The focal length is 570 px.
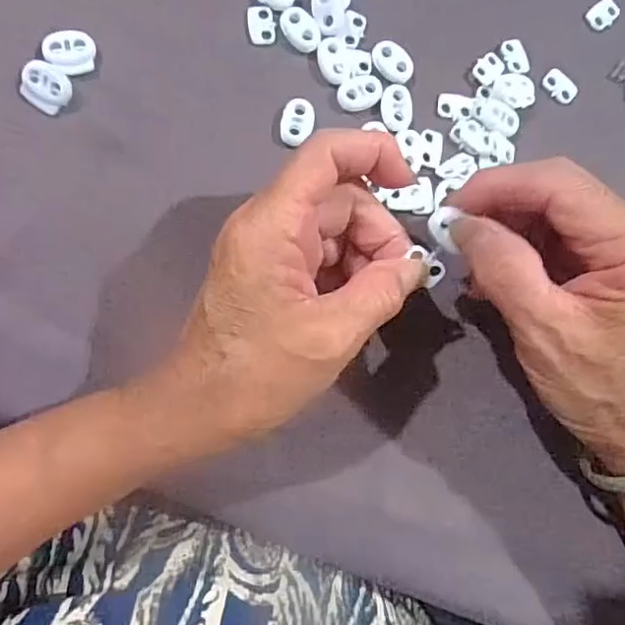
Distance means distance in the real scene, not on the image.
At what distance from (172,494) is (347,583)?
0.324 ft

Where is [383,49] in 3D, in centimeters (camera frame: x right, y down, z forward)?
(3.5, -12.8, 28.0)

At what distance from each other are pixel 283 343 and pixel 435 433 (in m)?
0.115

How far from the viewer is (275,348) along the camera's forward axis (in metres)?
0.196

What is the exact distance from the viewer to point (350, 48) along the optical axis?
283 millimetres

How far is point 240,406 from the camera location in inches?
7.86

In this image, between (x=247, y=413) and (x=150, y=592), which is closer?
(x=247, y=413)

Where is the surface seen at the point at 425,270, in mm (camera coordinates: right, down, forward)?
(46, -17, 232)

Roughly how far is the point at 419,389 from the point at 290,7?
0.634 feet

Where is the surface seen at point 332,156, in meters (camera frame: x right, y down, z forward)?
(0.007, -0.056, 0.207)

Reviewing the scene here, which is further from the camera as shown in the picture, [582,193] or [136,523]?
[136,523]

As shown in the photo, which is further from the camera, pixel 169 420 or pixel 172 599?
pixel 172 599

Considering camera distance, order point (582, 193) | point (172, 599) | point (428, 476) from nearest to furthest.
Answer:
point (582, 193) → point (172, 599) → point (428, 476)

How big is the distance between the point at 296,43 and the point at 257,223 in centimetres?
12.7

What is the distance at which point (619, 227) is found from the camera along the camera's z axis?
193 mm

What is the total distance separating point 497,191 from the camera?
21.0 cm

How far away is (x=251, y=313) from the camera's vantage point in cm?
19.8

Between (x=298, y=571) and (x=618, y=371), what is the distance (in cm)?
16.9

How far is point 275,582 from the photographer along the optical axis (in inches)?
10.27

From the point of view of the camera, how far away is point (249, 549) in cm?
27.1

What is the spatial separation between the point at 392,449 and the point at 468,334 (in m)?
0.068

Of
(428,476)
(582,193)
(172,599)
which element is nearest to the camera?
(582,193)

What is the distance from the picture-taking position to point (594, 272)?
20.2 centimetres
